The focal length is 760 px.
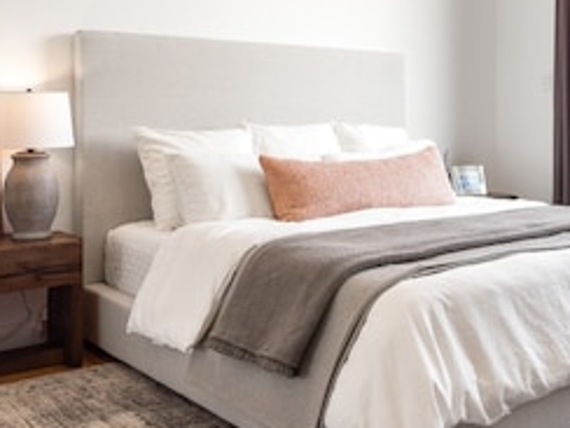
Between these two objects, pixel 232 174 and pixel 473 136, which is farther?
pixel 473 136

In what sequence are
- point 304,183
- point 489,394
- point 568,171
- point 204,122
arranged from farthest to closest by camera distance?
1. point 568,171
2. point 204,122
3. point 304,183
4. point 489,394

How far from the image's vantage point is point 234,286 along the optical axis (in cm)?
243

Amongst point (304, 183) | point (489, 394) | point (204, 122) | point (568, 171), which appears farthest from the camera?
point (568, 171)

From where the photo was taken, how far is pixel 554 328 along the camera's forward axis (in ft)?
7.22

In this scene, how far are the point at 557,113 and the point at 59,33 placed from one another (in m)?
2.88

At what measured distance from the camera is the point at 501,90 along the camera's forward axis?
5.02 m

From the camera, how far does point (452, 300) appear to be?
2017 millimetres

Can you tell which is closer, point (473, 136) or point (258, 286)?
point (258, 286)

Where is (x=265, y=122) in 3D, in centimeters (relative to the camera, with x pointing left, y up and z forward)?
(10, 49, 398)

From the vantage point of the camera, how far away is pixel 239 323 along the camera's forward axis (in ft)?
7.67

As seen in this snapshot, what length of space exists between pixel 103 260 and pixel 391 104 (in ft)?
6.50

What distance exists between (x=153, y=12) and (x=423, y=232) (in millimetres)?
1908

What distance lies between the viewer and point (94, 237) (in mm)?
3459

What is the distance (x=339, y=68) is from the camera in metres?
4.27

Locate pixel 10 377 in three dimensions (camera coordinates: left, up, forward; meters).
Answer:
(1.06, -0.63, 3.17)

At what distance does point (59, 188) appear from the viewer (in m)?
3.45

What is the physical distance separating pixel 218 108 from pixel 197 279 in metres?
1.39

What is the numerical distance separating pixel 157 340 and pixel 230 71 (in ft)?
5.26

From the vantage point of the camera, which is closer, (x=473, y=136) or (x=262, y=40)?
(x=262, y=40)

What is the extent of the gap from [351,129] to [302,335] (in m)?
1.98

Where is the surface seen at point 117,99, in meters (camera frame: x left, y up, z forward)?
(0.75, 0.53, 3.50)

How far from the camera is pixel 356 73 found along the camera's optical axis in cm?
435
